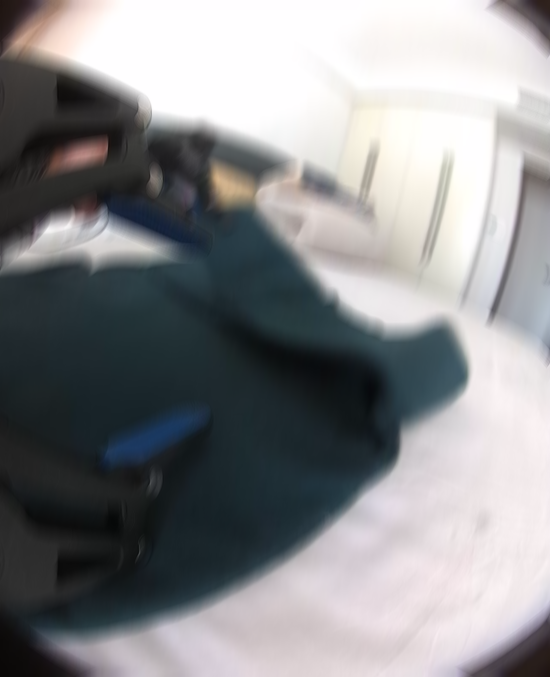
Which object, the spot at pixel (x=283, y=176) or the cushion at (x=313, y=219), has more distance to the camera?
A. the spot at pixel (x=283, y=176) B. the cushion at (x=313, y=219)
A. the spot at pixel (x=283, y=176)
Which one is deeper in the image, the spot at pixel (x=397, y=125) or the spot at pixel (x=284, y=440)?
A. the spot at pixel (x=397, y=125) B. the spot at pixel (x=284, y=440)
A. the spot at pixel (x=397, y=125)
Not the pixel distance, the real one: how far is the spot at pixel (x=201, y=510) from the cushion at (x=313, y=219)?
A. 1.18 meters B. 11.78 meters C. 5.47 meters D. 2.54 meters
A. 1.18 meters
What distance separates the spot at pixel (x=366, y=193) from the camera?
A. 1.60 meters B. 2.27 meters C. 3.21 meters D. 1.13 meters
B. 2.27 meters
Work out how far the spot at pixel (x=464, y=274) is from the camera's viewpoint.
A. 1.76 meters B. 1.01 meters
A. 1.76 meters
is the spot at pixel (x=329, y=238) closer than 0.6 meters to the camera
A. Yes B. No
B. No
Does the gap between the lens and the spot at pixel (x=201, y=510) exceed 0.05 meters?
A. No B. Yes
B. Yes
